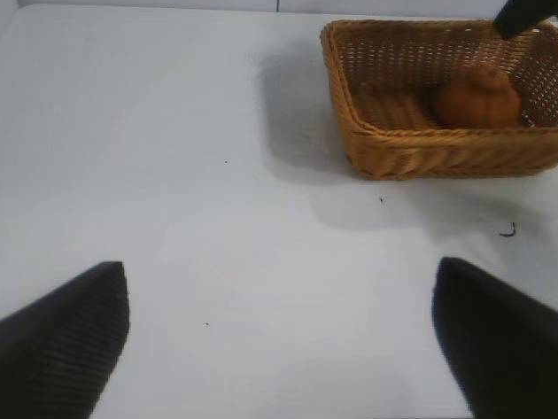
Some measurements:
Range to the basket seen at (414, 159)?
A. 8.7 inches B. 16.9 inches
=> B
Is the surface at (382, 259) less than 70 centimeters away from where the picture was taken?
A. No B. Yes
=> B
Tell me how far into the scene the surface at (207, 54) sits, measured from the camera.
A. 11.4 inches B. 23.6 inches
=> B
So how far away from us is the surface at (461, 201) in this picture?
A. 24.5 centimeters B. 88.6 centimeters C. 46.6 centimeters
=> C
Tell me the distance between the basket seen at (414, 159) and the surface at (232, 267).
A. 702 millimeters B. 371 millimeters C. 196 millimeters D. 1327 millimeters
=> C
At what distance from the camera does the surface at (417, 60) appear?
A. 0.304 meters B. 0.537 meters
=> B
